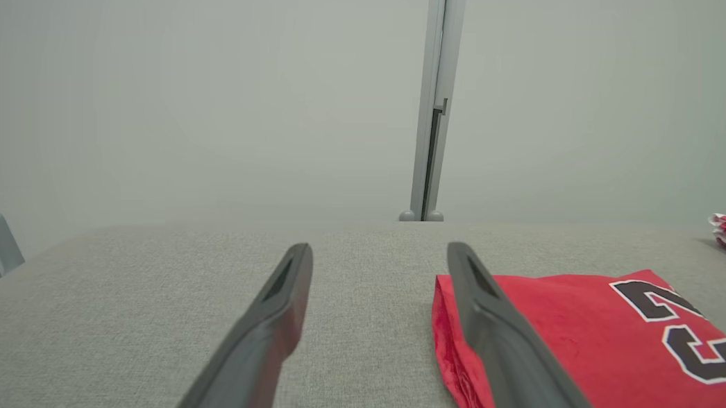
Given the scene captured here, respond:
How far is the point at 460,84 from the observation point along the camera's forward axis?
0.725 metres

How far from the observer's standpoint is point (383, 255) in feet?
1.252

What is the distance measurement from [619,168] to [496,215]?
1.024 ft

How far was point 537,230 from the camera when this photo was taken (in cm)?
46.1

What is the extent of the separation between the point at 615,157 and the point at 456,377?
80.4cm

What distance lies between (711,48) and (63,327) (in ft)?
3.793

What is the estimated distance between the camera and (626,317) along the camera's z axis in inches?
8.76

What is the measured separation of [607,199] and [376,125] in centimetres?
60.7

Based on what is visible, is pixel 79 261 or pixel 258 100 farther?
pixel 258 100

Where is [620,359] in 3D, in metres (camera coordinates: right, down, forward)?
(0.168, 0.101, 0.197)

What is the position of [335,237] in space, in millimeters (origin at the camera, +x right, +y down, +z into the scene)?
(-33, 43, 429)

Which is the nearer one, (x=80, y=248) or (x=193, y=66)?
(x=80, y=248)

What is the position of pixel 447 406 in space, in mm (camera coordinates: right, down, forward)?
(55, 132, 206)

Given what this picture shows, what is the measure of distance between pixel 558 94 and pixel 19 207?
1267 mm

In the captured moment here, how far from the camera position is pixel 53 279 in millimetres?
350

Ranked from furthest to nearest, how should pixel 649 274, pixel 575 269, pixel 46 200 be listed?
pixel 46 200, pixel 575 269, pixel 649 274

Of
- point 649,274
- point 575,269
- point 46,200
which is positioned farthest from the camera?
point 46,200

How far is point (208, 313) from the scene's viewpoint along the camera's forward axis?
289 mm

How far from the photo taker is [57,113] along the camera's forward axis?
2.436 ft

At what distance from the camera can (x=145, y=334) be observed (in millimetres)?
268

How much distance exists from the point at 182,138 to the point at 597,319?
80.6 centimetres

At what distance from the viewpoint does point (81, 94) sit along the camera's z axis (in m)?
0.729

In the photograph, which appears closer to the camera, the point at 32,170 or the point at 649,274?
the point at 649,274
